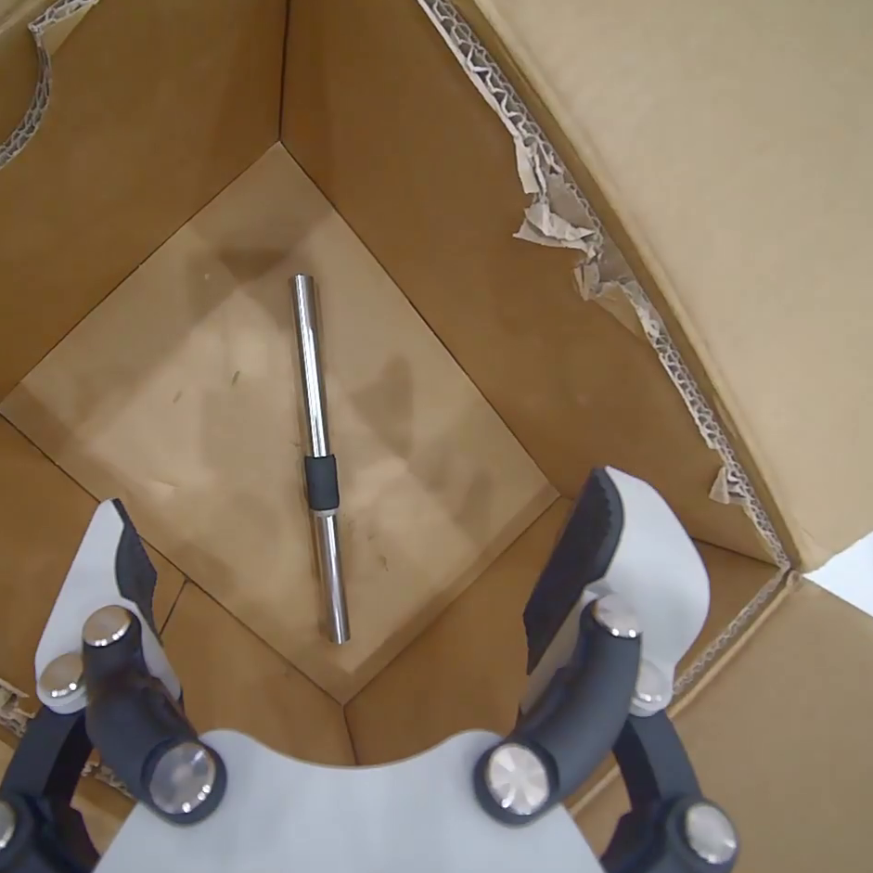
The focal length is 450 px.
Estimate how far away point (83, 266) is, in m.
0.199
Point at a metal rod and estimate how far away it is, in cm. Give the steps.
Location: (313, 400)
Opposite edges: (299, 274), (339, 643)
Size in the image = √((339 - 299)² + (643 - 274)²) = 371 px
True size ≈ 22.6 cm
Distance from the camera = focal length × true size / size in the image = 450 × 22.6 / 371 = 27.4 cm
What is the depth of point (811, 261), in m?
0.129
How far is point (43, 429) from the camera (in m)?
0.246
